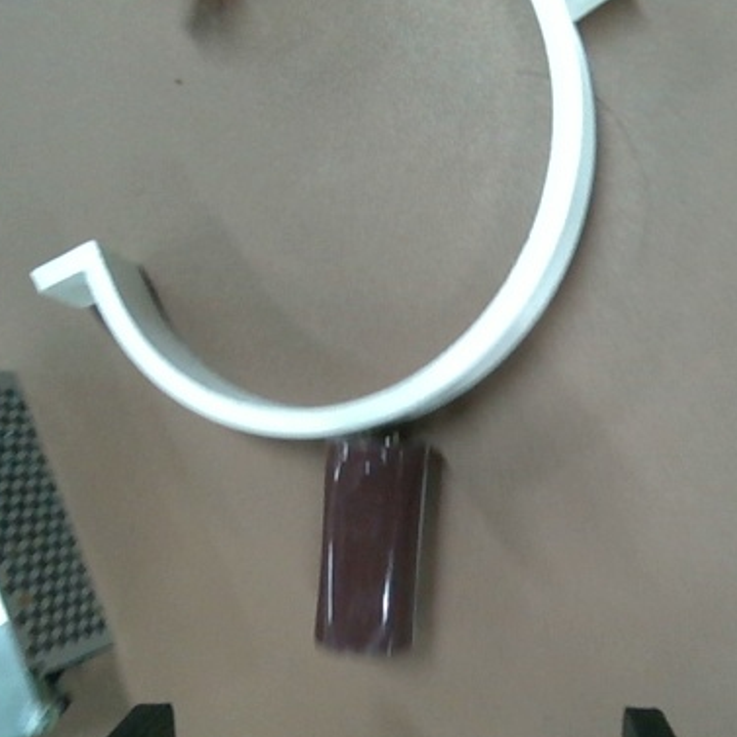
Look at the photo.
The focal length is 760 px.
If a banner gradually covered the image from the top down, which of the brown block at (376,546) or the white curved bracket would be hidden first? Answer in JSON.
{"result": "the white curved bracket"}
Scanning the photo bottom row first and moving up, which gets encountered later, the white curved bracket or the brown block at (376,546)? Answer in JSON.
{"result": "the white curved bracket"}
